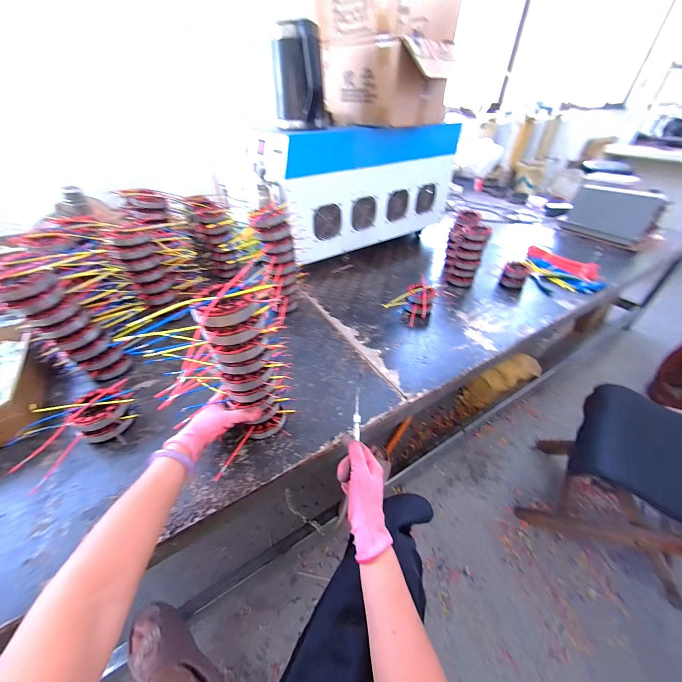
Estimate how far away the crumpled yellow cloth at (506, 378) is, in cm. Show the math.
Edges: (462, 402), (536, 359)
True span: about 35.8 cm
Apparent span = sqrt((536 - 462)^2 + (402 - 359)^2) = 86 px
Focal length: about 290 px
Depth = focal length * true span / apparent span = 290 * 35.8 / 86 = 120.7 cm
